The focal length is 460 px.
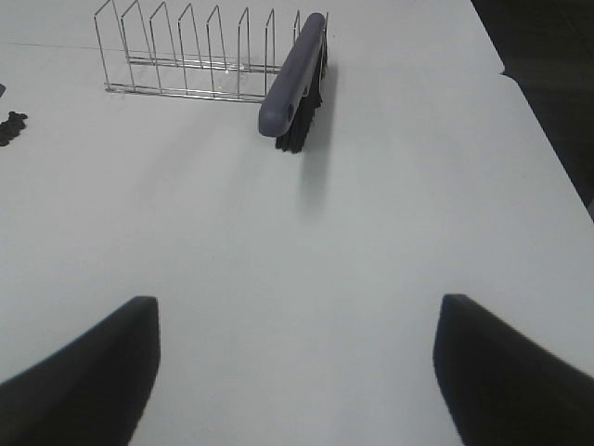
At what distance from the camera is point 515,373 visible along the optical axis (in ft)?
0.278

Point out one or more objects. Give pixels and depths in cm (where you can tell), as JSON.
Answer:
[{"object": "wire rack", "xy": [186, 55]}, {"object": "beans", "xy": [11, 127], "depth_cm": 57.1}]

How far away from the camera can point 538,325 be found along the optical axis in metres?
0.411

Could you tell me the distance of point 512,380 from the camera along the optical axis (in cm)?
8.6

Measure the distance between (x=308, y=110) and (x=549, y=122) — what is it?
70.29 inches

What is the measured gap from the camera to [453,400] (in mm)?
112

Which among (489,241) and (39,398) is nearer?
(39,398)

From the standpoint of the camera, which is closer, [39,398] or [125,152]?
[39,398]

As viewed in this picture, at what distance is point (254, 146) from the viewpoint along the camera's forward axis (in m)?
0.576

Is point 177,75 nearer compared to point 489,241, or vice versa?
point 489,241

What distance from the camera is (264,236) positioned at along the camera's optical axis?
1.549 feet

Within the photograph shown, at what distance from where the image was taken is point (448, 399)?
114 mm

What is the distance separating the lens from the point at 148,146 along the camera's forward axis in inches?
22.34

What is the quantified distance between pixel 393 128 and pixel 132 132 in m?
0.336

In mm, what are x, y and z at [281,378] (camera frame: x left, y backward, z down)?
(12, -369, 136)

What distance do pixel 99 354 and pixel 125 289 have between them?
35.6cm

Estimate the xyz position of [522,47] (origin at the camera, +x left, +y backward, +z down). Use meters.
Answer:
(-1.195, -2.493, -0.845)

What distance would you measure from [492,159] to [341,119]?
0.197m
